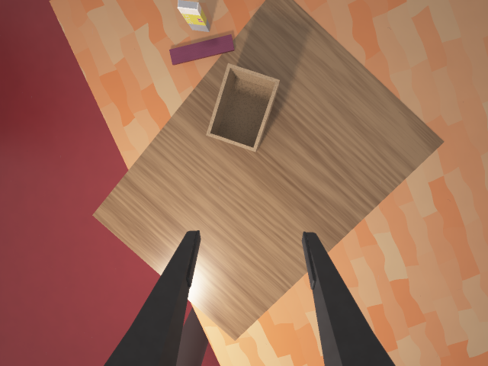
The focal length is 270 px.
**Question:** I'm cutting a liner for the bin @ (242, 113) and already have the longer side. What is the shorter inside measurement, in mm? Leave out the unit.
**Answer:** 54

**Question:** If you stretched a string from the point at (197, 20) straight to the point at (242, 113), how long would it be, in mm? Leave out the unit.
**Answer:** 118

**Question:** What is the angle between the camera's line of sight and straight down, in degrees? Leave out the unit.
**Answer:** 10

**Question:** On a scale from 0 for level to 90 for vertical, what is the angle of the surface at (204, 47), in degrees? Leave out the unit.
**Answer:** 0

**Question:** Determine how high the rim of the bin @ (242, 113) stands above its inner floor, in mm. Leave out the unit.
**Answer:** 43

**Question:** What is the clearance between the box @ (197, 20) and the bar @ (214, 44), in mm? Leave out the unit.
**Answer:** 10

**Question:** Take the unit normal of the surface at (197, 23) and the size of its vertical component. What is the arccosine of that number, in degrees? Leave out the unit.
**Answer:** 90

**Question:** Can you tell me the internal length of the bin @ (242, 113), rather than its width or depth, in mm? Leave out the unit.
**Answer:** 76

